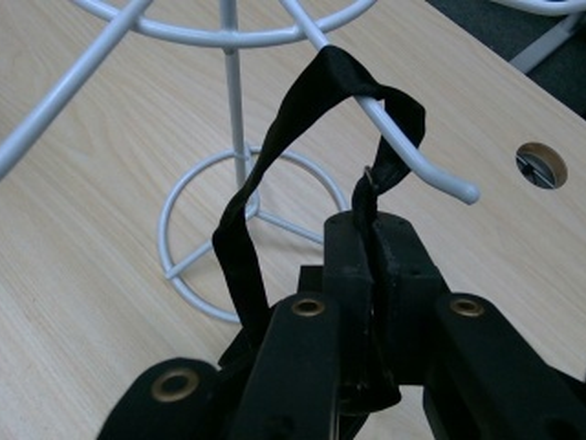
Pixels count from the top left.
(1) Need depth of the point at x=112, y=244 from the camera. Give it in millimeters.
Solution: Depth: 282 mm.
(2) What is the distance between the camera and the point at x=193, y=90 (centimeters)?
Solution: Roughly 34.1 cm from the viewpoint.
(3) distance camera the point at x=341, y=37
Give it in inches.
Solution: It's about 14.9 in away.
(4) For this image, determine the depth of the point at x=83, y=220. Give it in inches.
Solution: 11.3 in, roughly.
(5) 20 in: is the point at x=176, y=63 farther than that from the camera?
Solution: no
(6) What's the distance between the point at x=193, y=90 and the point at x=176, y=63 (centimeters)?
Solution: 3.4 cm or so.
